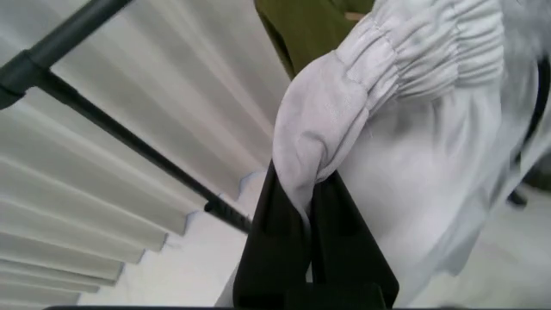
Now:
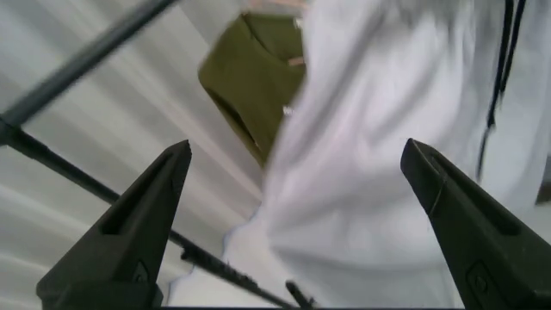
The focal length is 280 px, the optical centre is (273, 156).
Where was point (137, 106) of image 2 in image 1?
[165, 38]
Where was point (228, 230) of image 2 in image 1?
[246, 174]
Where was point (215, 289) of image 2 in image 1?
[228, 227]
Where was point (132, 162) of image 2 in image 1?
[155, 95]
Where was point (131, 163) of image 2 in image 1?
[154, 96]
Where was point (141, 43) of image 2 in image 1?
out of view
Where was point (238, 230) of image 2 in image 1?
[256, 175]
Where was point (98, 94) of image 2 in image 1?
[125, 20]
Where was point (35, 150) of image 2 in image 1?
[66, 94]
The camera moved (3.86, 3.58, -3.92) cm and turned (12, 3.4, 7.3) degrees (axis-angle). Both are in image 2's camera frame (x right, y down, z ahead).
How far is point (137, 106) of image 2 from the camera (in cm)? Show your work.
Same point in image 1: (165, 38)
Lens distortion: small
With the camera's turn undone = (165, 38) rotated by (-12, -3.4, -7.3) degrees = (142, 115)
Parallax in y = 115 - 106 = 9 px, too small to triangulate
Estimated depth ≈ 101.2 cm
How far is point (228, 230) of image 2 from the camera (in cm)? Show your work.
Same point in image 1: (246, 174)
Lens distortion: small
With the camera's turn undone = (246, 174) rotated by (-12, -3.4, -7.3) degrees = (234, 239)
Parallax in y = 239 - 230 = 9 px, too small to triangulate
Estimated depth ≈ 156.5 cm
